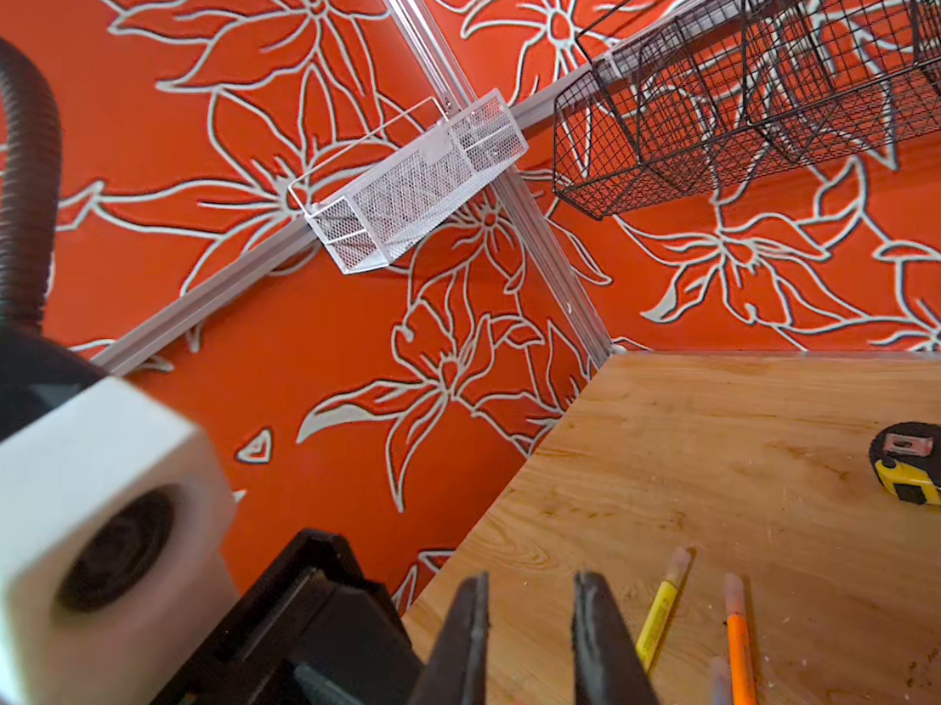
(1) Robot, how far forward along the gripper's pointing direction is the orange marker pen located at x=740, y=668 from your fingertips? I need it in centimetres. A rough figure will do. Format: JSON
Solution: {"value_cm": 19}
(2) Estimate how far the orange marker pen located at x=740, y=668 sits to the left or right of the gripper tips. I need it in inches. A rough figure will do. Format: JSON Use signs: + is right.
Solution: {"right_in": 6}
